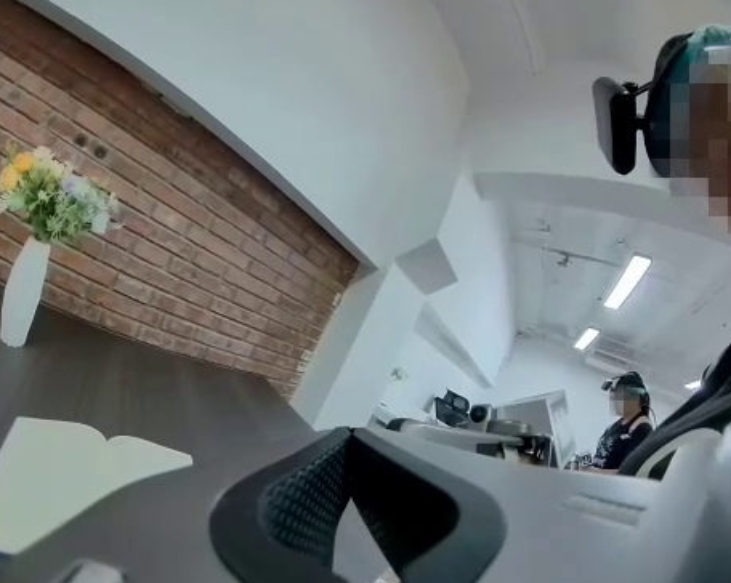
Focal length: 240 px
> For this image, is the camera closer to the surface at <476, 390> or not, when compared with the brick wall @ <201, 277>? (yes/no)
no
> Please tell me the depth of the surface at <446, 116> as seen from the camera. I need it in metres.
1.251 metres
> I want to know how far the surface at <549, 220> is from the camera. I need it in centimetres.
223.9 centimetres
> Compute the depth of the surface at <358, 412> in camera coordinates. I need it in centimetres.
112.4 centimetres
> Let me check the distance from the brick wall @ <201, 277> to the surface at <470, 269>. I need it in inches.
73.5 inches
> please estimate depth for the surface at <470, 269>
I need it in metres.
1.925 metres
